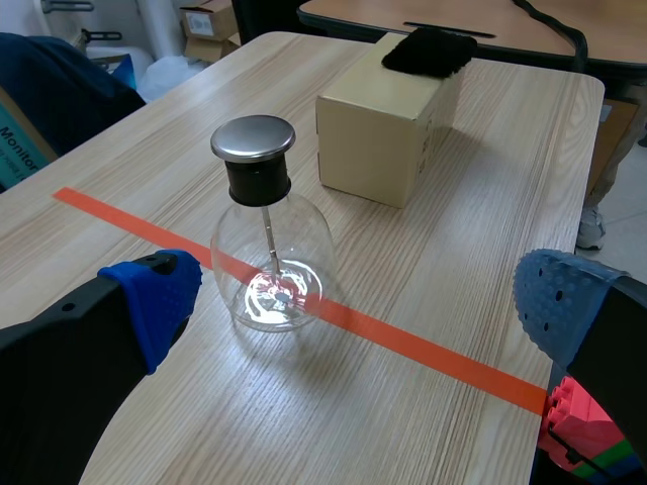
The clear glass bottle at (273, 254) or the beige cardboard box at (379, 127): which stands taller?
The clear glass bottle

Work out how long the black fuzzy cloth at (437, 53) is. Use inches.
Around 3.1 in

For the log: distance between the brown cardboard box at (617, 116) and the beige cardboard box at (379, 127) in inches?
Around 27.1 in

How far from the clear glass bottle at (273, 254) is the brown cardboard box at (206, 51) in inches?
Around 85.9 in

